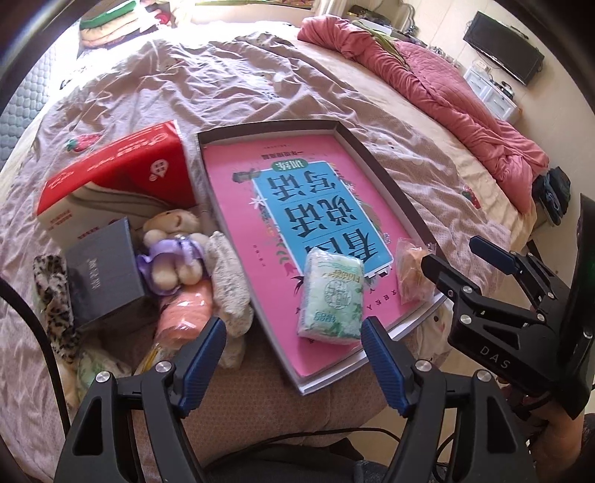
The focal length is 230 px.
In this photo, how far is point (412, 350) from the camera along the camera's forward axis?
211 mm

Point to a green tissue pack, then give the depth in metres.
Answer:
(331, 297), 0.182 metres

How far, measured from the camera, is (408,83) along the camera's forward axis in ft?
1.81

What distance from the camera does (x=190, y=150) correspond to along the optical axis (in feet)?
0.89

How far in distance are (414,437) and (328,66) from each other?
877 millimetres

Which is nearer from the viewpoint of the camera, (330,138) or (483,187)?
(330,138)

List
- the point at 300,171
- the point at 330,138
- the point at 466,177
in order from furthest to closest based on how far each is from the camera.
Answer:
the point at 466,177 → the point at 330,138 → the point at 300,171

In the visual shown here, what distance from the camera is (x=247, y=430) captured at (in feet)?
0.52

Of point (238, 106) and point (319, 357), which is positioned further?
point (238, 106)

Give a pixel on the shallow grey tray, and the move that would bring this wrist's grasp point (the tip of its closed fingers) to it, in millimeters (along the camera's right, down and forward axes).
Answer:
[268, 128], offset (-37, -219, 151)

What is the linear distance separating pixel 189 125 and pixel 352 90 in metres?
0.42

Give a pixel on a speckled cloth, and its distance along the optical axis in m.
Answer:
(227, 282), 0.149 m

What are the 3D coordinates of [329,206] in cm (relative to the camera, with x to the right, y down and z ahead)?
(4.0, -6.4, 26.4)

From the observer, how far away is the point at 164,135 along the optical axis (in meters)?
0.17

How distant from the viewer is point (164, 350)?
0.472 ft

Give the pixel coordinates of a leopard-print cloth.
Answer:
[52, 297]

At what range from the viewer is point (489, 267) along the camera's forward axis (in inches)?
11.50

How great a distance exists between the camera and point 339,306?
18.2 cm

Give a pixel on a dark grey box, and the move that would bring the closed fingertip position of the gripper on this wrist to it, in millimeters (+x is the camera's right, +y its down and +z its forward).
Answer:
(104, 275), offset (-144, -23, -2)

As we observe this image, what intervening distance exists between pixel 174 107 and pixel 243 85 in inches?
6.11

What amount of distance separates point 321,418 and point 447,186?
445 millimetres

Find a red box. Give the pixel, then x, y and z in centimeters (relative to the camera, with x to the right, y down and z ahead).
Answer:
(123, 164), at (-15.5, -8.7, 14.9)

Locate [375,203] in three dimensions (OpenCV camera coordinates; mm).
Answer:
(107, -76, 287)
